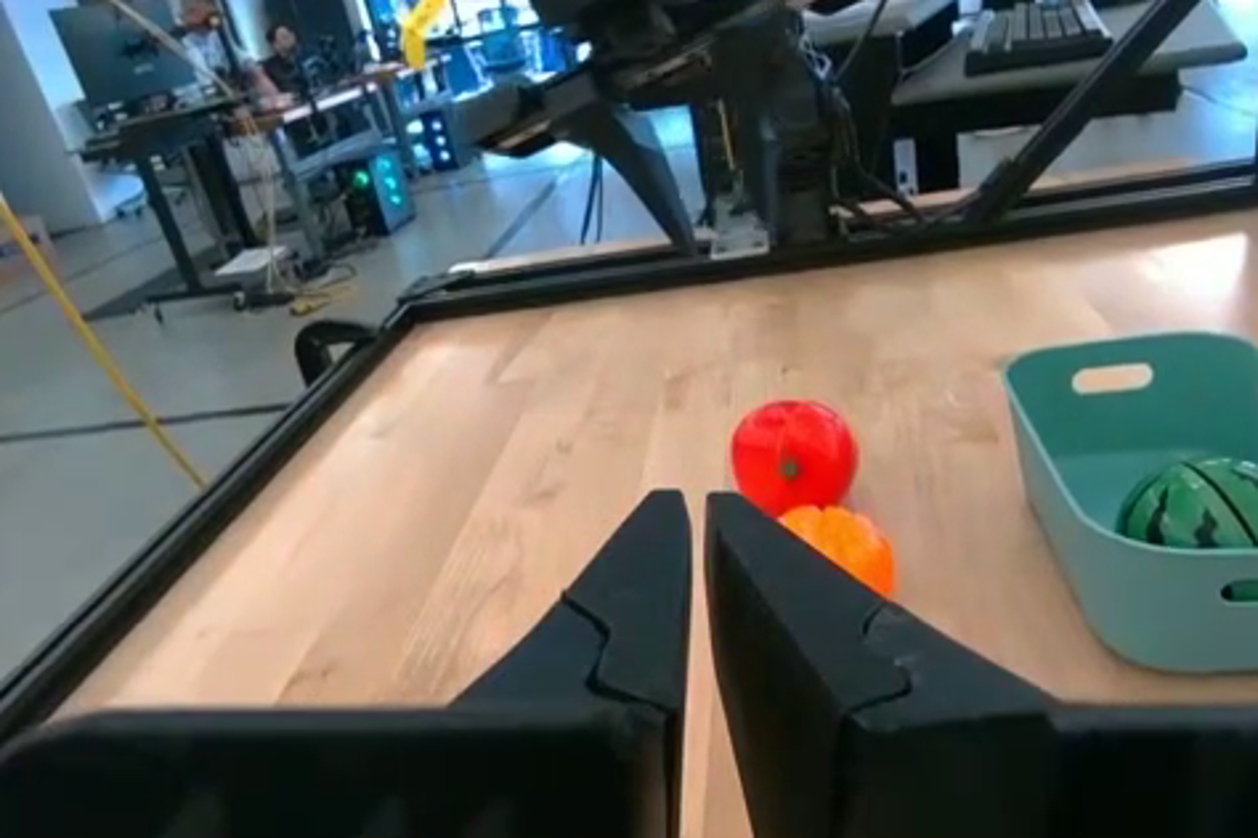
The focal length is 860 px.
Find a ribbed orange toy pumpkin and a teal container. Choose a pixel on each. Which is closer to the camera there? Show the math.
Ribbed orange toy pumpkin: pixel (837, 529), depth ≈ 34.2 cm
Teal container: pixel (1097, 436), depth ≈ 39.9 cm
Comparison: 34.2 < 39.9
Closer to the camera: ribbed orange toy pumpkin
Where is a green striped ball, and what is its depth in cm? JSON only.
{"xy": [1214, 502], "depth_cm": 28.8}
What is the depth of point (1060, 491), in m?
0.31
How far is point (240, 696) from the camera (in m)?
0.38
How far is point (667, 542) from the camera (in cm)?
8.9
